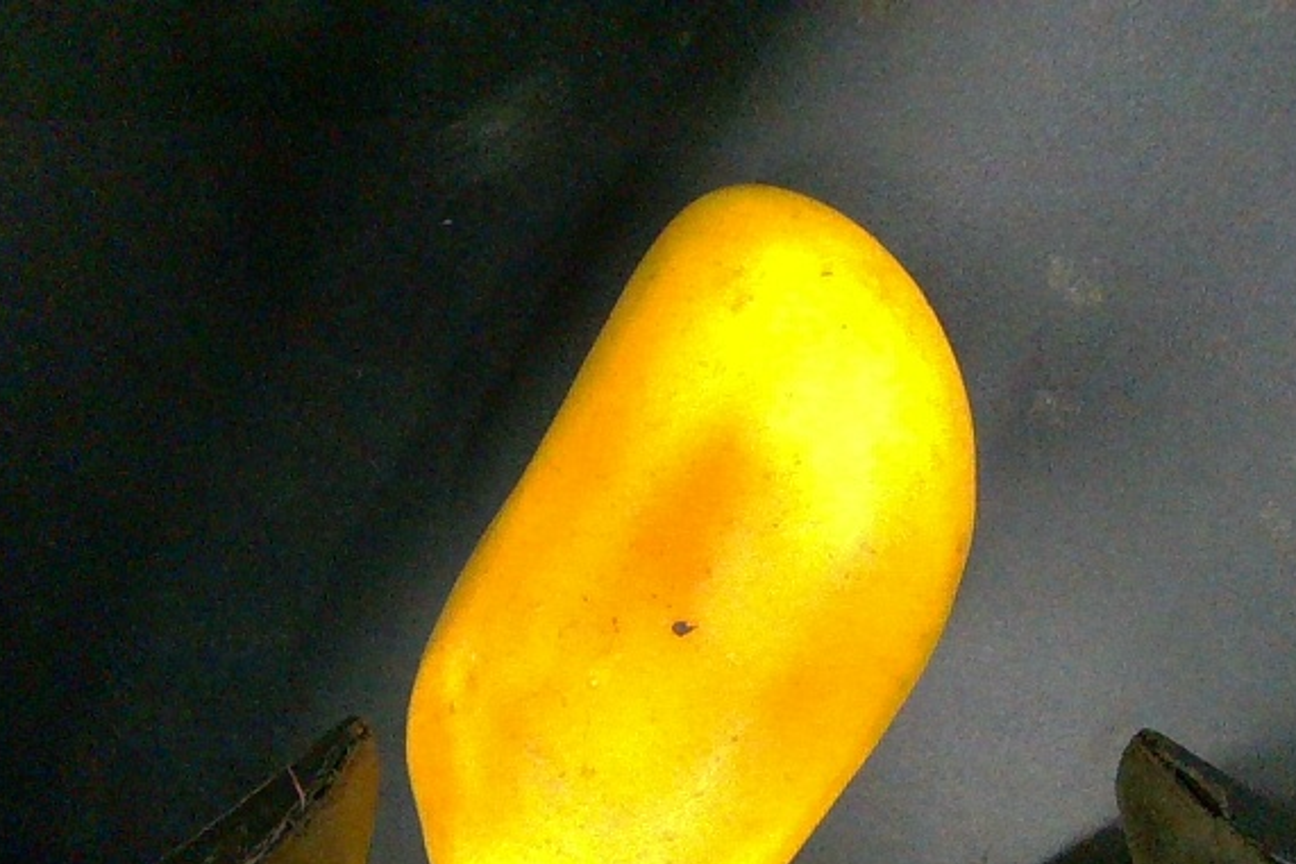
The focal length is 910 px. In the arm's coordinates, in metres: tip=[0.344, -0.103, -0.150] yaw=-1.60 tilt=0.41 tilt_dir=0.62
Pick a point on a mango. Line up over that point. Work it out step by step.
Mango: at (695, 565)
Spot straight below the gripper: (755, 731)
Offset right in the picture ~ -0.008 m
Offset up in the picture ~ 0.019 m
Picture right, in the arm's axes = (cos(yaw), sin(yaw)) = (cos(-1.60), sin(-1.60)) = (-0.029, -1.000)
Picture up, in the arm's axes = (-sin(yaw), cos(yaw)) = (1.000, -0.029)
Move = offset right * picture right + offset up * picture up = -0.008 * (-0.029, -1.000) + 0.019 * (1.000, -0.029) = (0.019, 0.007) m
Goal = tip + move = (0.344, -0.103) + (0.019, 0.007) = (0.363, -0.096) m
Length of the move = sqrt(0.019**2 + 0.007**2) = 0.02025 m
Lined up before the move (within 0.02 m)? 0.02025 >= 0.02, so no
